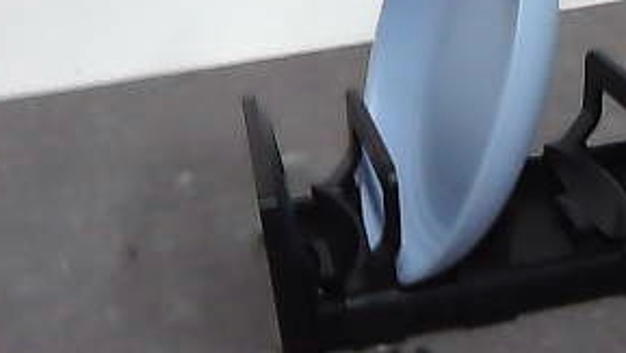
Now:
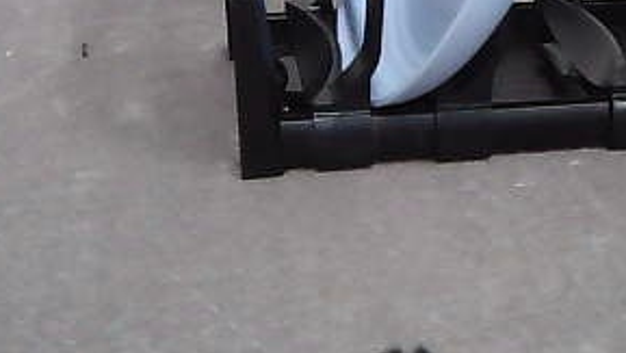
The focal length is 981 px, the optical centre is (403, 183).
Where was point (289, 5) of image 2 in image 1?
[314, 189]
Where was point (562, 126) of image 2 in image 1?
[580, 281]
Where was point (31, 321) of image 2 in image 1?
out of view
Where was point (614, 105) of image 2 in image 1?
out of view
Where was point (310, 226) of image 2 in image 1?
out of view
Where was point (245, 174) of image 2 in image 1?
out of view
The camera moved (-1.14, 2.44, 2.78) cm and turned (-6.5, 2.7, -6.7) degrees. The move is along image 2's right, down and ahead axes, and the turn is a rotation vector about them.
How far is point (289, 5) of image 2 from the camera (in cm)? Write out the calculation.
Match in image 1: (314, 189)
Lens distortion: small
Corrected for the turn = (314, 189) rotated by (6.5, -2.7, 6.7) degrees = (273, 64)
Shift in y = 64 - 5 = 59 px
Pixels from centre = 64 - 183 = -119 px
Depth = (focal length × move down - pixels from centre × move ahead) / shift = (981 × 2.44 - (-119) × 2.78) / 59 = (2393.64 - (-330.82)) / 59 = 2724.46 / 59 = 46.2 cm
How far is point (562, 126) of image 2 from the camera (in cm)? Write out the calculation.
Match in image 1: (580, 281)
Lens distortion: small
Corrected for the turn = (580, 281) rotated by (6.5, -2.7, 6.7) degrees = (526, 186)
Shift in y = 186 - 126 = 60 px
Pixels from centre = 186 - 183 = 3 px
Depth = (focal length × move down - pixels from centre × move ahead) / shift = (981 × 2.44 - 3 × 2.78) / 60 = (2393.64 - 8.34) / 60 = 2385.3 / 60 = 39.8 cm
